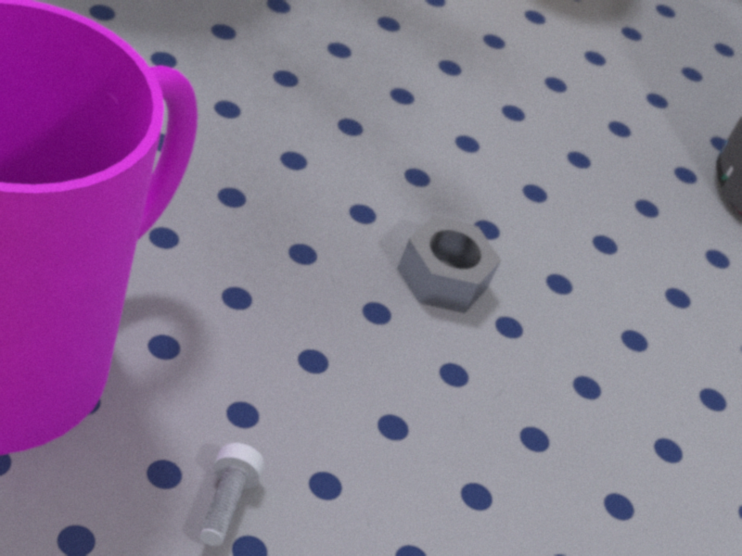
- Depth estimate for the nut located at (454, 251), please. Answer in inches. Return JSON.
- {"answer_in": 21.2}
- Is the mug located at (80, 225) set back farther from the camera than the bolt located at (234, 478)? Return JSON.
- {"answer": false}
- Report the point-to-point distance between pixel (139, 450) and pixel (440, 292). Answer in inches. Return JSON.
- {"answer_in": 5.4}
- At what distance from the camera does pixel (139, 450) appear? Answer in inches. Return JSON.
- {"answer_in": 17.3}
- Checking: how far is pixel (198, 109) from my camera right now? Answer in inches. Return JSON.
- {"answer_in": 22.2}
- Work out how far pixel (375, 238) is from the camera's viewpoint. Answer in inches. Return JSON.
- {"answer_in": 21.3}
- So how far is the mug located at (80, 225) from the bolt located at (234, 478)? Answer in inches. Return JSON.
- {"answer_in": 4.2}
